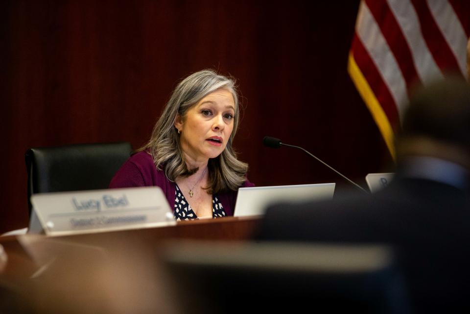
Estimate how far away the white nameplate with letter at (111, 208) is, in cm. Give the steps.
Endpoints: (30, 216), (170, 206)
Actual span ~ 31.8 cm
Span in the image = sqrt((170 - 30)**2 + (216 - 206)**2) = 140 px
Focal length ~ 2420 px
Distance from the camera = focal length * actual span / span in the image = 2420 * 31.8 / 140 = 549.7 cm
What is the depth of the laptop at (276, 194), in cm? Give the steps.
Endpoints: (235, 202), (333, 195)
Actual span ~ 23.6 cm
Span in the image = sqrt((333 - 235)**2 + (202 - 195)**2) = 98 px
Distance from the camera = focal length * actual span / span in the image = 2420 * 23.6 / 98 = 582.8 cm
